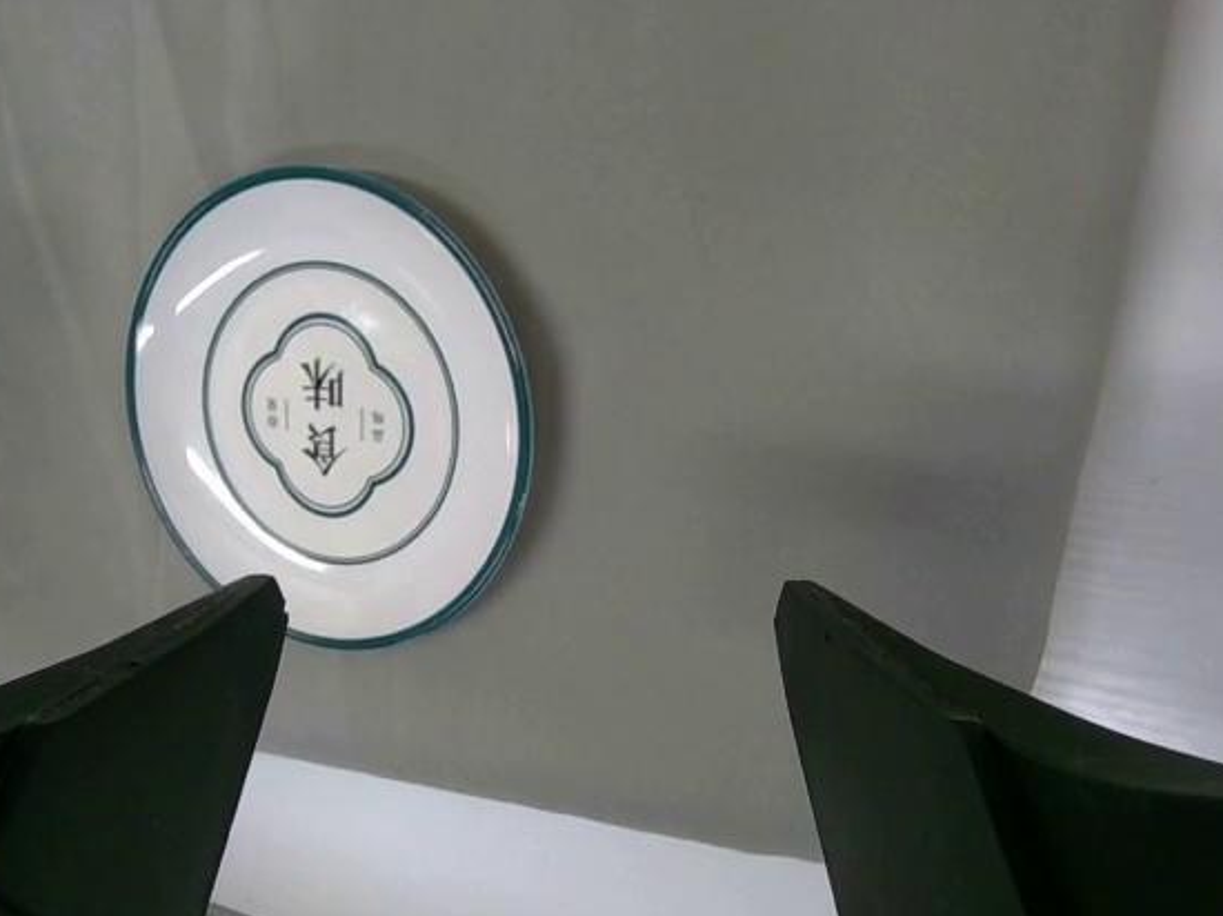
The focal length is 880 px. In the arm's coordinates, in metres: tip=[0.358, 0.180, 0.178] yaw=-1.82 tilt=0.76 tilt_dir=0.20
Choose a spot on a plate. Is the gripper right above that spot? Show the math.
Plate: at (330, 399)
Spot straight below the gripper: (727, 459)
Error right in the image ≈ -0.152 m
Error up in the image ≈ 0.015 m
Image right, in the arm's axes = (cos(yaw), sin(yaw)) = (cos(-1.82), sin(-1.82)) = (-0.247, -0.969)
Image up, in the arm's axes = (-sin(yaw), cos(yaw)) = (0.969, -0.247)
Move = error right · image right + error up · image up = -0.152 · (-0.247, -0.969) + 0.015 · (0.969, -0.247) = (0.052, 0.144) m
Goal = tip + move = (0.358, 0.180) + (0.052, 0.144) = (0.410, 0.324) m
Length of the move = √(0.052² + 0.144²) = 0.153 m
Lined up (within 0.02 m)? 0.153 ≥ 0.02, so no
